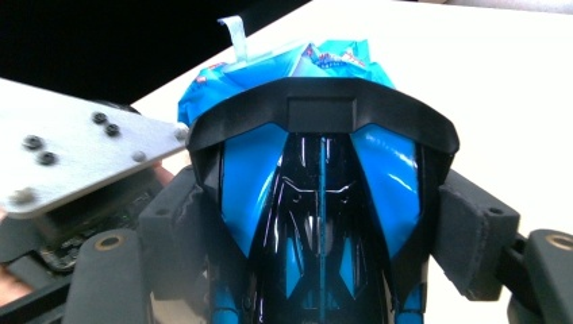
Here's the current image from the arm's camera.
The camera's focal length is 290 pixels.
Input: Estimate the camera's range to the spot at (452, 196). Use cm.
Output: 7.3
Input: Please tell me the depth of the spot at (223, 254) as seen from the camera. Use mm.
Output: 75
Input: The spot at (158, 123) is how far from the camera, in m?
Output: 0.116
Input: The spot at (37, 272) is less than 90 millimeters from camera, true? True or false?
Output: False.
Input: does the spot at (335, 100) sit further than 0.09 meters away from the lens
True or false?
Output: False.
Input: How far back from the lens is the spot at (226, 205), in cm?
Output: 7.5
